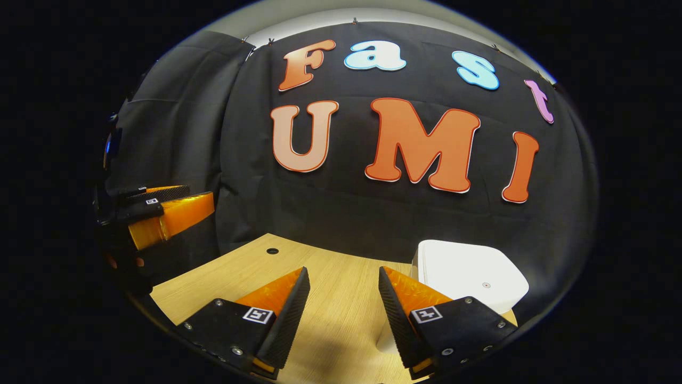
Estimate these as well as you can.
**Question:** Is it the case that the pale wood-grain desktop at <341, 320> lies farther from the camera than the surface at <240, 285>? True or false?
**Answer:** False.

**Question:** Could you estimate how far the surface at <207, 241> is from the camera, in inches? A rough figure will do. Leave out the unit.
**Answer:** 22

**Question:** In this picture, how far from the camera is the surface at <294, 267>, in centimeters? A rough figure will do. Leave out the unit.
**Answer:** 58

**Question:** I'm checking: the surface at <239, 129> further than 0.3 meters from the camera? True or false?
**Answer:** True.

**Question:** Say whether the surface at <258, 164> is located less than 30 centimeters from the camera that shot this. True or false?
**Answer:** False.

